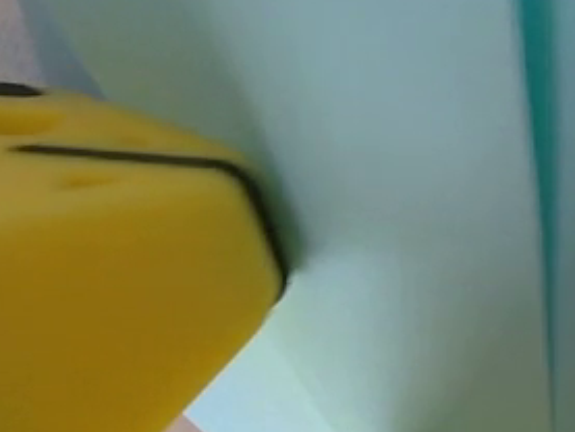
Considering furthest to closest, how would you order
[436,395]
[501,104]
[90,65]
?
[90,65] → [436,395] → [501,104]

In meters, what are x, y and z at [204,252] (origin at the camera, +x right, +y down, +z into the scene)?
(-0.007, 0.003, 0.076)

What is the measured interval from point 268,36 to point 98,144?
0.025 metres

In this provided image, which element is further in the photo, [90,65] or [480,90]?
[90,65]

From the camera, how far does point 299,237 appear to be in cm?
8.1

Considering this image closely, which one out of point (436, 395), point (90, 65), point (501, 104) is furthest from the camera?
point (90, 65)

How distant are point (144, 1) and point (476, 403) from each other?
5.0 cm

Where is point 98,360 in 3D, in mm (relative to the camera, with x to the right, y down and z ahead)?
(-16, 12, 71)

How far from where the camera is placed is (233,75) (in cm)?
7.6

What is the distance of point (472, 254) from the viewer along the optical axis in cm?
6.1

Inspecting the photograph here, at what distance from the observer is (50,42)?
117 mm

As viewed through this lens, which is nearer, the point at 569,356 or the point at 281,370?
the point at 569,356

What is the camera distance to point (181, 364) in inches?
2.98

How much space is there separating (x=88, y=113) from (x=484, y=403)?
0.056m

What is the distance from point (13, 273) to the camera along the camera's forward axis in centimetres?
6.6

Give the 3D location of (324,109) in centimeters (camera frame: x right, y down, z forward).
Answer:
(0.3, -0.9, 6.8)

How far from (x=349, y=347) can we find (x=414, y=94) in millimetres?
34

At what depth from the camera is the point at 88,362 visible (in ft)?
0.231

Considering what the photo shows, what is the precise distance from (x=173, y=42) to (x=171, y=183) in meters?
0.016

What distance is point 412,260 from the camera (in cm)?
6.8

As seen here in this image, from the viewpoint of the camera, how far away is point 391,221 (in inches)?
2.66

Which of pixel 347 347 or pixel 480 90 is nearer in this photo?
pixel 480 90
